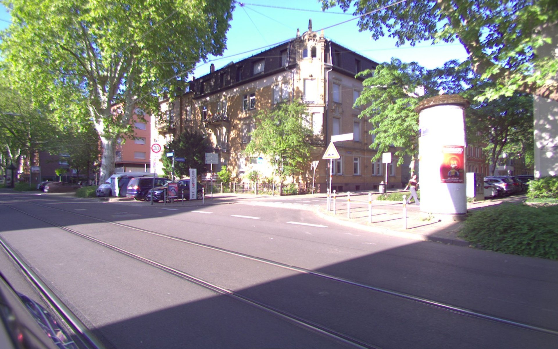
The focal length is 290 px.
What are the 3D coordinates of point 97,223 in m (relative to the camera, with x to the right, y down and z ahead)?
(-6.23, 1.72, 10.20)

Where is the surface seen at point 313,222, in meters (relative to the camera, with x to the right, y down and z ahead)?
(1.38, 1.66, 10.25)

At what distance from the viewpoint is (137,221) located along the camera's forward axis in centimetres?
1083

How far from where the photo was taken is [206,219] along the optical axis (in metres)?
11.3

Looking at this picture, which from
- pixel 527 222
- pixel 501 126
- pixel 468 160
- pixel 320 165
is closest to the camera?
pixel 527 222

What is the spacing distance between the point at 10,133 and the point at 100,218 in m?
57.6

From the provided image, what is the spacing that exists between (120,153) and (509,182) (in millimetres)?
57348

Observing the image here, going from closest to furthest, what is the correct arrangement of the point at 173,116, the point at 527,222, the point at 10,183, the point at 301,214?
1. the point at 527,222
2. the point at 301,214
3. the point at 173,116
4. the point at 10,183

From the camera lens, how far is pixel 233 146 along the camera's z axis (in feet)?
110

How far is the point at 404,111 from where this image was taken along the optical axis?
19332 millimetres

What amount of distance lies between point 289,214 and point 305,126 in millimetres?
15228

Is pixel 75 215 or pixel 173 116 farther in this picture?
pixel 173 116

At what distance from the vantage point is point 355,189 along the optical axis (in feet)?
99.4

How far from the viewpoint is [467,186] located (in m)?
9.51

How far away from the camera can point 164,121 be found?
121 ft

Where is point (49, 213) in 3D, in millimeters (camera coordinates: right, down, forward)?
(-10667, 1826, 13749)

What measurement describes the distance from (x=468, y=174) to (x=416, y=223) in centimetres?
243

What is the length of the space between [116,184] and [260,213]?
49.6 feet

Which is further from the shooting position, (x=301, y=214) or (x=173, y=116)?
(x=173, y=116)

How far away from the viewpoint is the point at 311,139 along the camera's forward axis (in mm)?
26290

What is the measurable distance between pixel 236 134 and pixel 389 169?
18589 millimetres

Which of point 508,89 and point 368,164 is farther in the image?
point 368,164

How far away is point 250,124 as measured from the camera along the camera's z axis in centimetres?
3179
